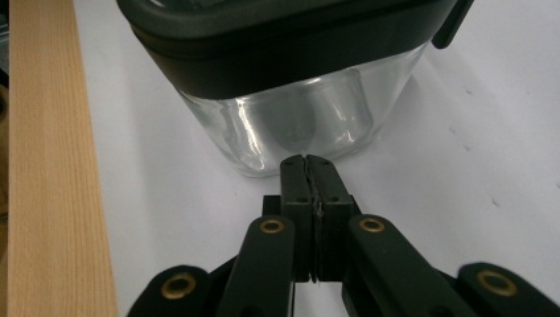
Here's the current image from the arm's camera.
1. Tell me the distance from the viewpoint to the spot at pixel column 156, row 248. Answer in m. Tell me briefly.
Roughly 0.122 m from the viewpoint.
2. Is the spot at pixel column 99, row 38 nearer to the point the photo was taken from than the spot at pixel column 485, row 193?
no
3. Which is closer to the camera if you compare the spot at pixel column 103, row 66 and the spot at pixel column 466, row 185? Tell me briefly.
Should be the spot at pixel column 466, row 185.
